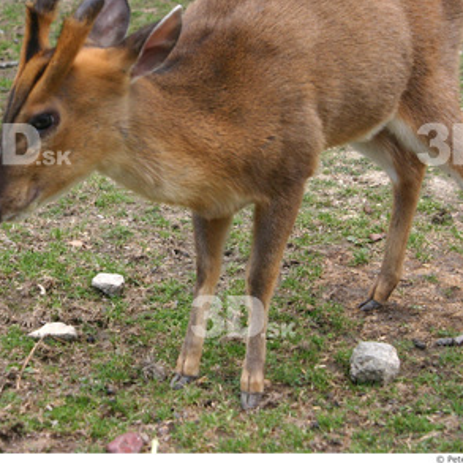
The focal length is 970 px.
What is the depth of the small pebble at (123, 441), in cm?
368.6
